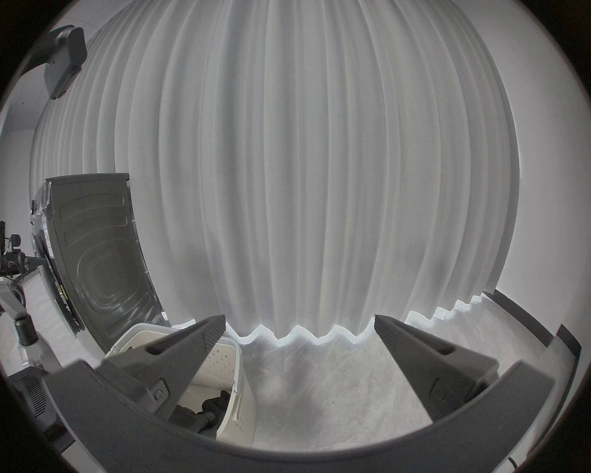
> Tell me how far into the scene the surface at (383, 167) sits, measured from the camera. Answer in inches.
19.3in
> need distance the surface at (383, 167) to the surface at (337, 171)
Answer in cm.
17.0cm
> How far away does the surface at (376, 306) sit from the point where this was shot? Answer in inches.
26.6in
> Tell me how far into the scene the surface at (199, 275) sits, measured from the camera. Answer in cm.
65.3cm
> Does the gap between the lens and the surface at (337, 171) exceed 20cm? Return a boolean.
true
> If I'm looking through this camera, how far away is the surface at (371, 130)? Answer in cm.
47.6cm
